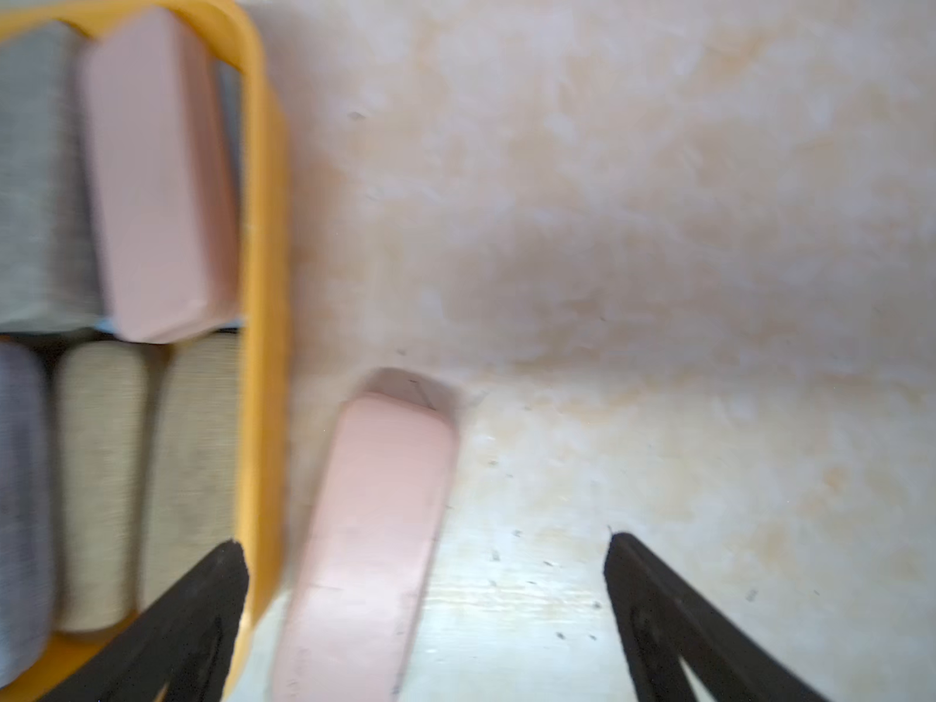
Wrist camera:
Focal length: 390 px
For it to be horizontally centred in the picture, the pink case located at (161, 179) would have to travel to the right.
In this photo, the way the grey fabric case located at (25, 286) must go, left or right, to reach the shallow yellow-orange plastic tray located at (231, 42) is right.
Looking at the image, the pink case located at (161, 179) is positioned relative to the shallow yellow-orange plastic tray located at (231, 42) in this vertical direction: down.
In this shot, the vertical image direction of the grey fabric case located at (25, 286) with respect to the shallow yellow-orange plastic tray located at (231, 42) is down.
